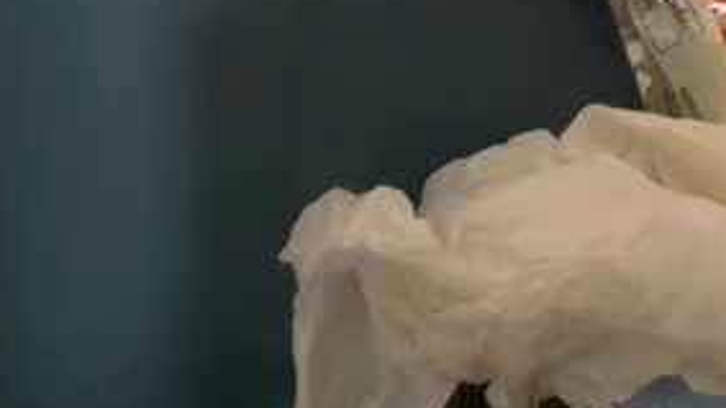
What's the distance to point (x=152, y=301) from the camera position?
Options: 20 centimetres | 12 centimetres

12 centimetres

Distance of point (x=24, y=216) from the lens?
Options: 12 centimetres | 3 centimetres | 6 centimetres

12 centimetres

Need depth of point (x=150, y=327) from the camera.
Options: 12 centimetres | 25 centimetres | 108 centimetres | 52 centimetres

12 centimetres

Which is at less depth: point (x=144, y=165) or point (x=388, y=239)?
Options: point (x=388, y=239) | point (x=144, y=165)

point (x=388, y=239)

